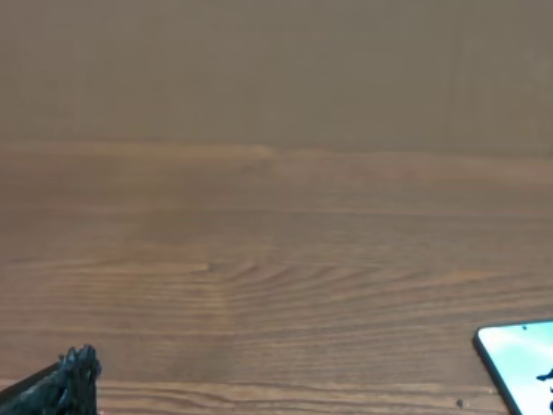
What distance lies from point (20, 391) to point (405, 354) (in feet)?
0.903

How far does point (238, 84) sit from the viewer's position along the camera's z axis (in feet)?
1.947

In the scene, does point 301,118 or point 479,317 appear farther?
point 301,118

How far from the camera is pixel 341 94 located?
58.7 cm

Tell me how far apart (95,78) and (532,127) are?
0.544 meters

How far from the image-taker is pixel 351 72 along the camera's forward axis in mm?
573

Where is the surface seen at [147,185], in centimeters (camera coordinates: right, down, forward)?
(-13.5, -2.4, 53.5)

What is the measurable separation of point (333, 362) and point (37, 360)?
0.621 ft

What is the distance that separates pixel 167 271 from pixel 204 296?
4.6cm

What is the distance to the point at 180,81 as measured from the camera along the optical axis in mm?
598

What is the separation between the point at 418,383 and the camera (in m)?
0.294

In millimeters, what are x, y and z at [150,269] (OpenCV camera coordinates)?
(-100, 51, 404)

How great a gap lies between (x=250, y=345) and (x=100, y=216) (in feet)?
0.752

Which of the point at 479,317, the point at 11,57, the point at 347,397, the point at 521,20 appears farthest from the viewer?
the point at 11,57

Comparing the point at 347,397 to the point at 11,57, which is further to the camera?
the point at 11,57

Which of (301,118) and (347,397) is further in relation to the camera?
(301,118)

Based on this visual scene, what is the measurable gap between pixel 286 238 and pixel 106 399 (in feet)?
0.657

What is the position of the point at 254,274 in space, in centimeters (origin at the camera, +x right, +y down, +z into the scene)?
(-1.6, 5.4, 39.7)

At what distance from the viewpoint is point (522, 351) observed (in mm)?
301

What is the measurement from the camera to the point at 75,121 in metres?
0.636

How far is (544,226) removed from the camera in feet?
1.467

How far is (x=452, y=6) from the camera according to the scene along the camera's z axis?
528mm

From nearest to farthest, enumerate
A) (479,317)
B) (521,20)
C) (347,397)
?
(347,397) → (479,317) → (521,20)
